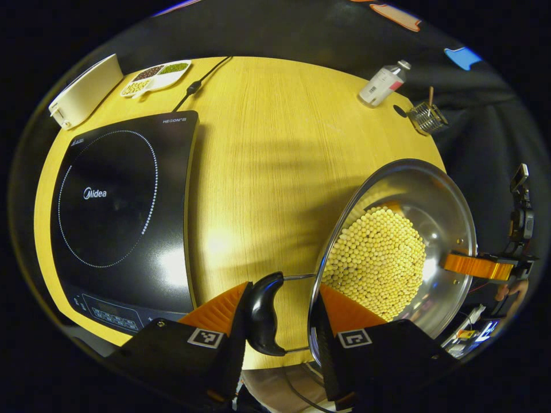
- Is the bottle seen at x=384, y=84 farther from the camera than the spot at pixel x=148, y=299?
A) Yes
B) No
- A)
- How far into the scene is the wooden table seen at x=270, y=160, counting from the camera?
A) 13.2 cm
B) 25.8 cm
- B)
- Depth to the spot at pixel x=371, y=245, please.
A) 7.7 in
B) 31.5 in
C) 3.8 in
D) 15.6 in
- A)
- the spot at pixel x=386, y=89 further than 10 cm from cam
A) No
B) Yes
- B)
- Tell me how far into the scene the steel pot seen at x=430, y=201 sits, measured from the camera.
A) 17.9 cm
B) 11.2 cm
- A)
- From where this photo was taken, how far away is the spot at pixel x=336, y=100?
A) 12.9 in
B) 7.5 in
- A)
